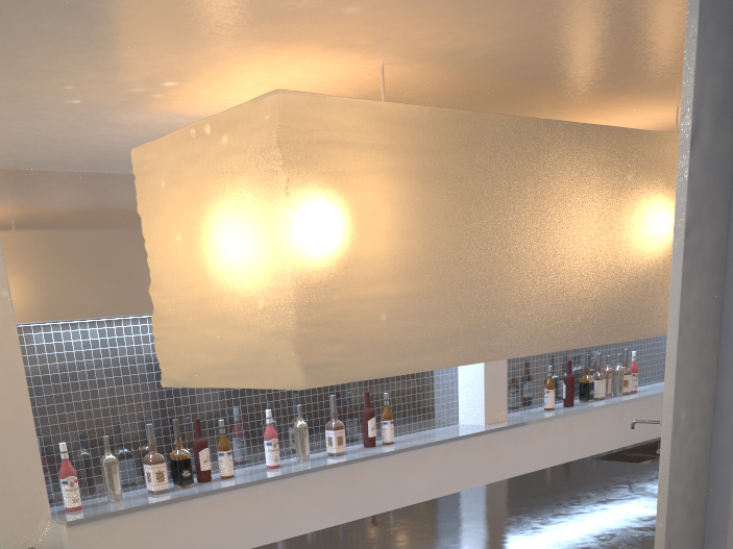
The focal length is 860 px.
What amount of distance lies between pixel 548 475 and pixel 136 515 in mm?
1174

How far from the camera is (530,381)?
3.67 m

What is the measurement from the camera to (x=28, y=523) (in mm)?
2067

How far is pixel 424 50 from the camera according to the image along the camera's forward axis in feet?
5.13

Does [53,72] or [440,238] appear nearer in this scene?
[53,72]

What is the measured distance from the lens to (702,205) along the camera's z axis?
77cm

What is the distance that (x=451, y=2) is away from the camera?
135 cm

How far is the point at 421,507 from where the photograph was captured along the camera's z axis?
2.17 m

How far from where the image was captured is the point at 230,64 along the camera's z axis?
59.8 inches

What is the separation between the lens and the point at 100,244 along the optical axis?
7.55ft

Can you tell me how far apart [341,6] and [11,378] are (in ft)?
4.12

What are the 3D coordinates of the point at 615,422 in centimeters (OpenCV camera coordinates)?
(105, 59, 371)

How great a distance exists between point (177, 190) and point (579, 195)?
2.60 ft

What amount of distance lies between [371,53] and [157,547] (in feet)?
4.34

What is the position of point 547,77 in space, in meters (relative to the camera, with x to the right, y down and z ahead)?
(0.32, -0.32, 1.83)

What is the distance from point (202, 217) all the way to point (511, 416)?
219 centimetres

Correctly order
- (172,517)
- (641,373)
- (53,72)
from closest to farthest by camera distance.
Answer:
(53,72) → (172,517) → (641,373)

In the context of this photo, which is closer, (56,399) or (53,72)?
(53,72)

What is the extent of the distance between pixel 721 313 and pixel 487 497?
1538 mm

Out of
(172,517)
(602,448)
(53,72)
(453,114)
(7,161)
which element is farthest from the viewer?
(602,448)

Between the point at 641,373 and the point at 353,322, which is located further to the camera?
the point at 641,373

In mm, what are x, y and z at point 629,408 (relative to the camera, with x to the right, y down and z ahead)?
(1116, 550, 3783)

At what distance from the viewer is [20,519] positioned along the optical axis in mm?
2054
